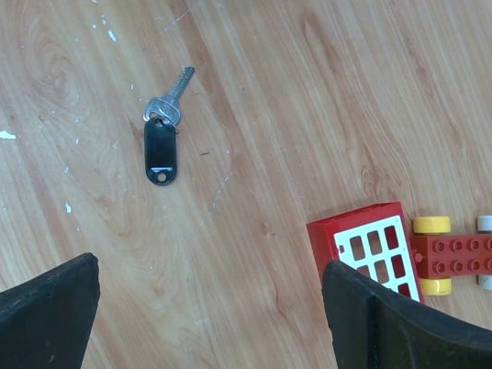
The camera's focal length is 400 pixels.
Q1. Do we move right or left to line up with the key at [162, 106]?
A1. Left.

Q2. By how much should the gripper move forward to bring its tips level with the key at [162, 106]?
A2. About 16.0 cm.

